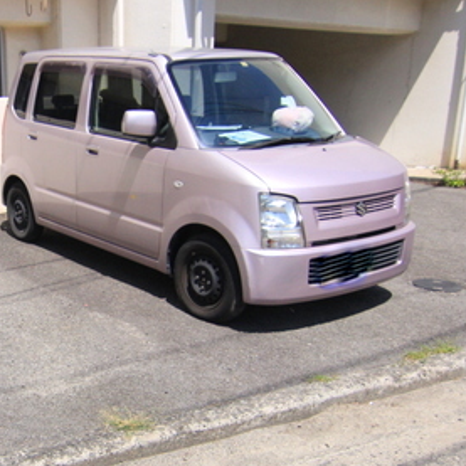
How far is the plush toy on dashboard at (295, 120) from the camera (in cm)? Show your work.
Edges: (271, 118), (314, 118)
Actual size ≈ 35.4 cm
Size in pixels = 314 - 271 = 43 px
Focal length ≈ 740 px
Depth = focal length × actual size / size in pixels = 740 × 35.4 / 43 = 609.2 cm
